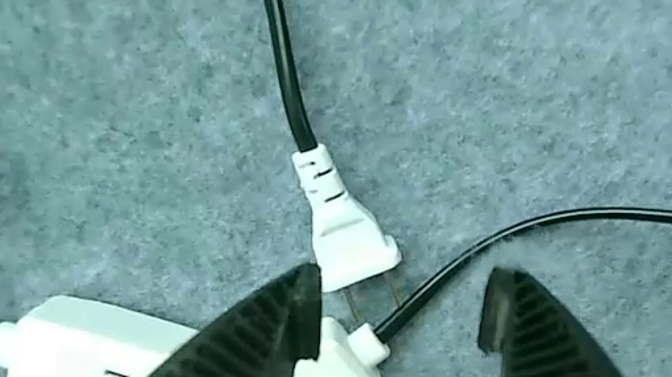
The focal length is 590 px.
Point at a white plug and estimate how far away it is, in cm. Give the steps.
Location: (352, 249)
Edge pixels: (317, 146), (364, 279)
Span in pixels = √((364 − 317)² + (279 − 146)²) = 141 px
Physical span ≈ 4.0 cm
Depth = focal length × physical span / span in pixels = 590 × 4.0 / 141 = 16.7 cm
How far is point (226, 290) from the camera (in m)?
0.17
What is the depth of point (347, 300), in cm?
17.8
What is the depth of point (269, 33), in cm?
16.2
